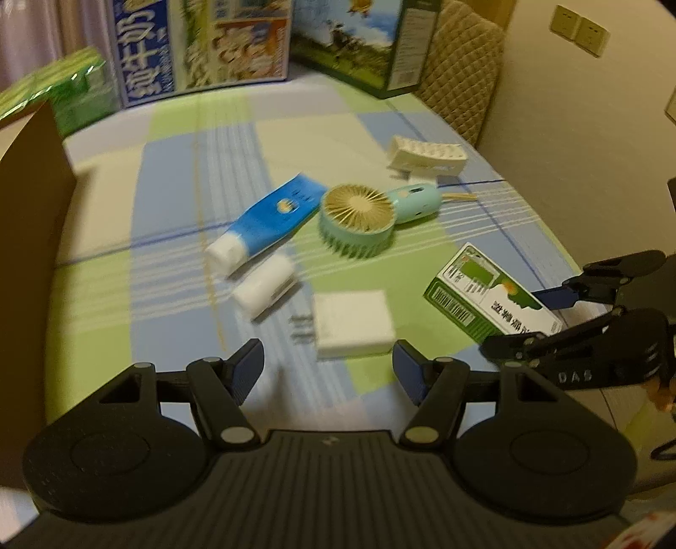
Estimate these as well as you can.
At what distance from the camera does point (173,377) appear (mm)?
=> 88
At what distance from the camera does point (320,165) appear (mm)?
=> 331
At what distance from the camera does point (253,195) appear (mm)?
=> 292
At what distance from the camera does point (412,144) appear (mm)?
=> 308
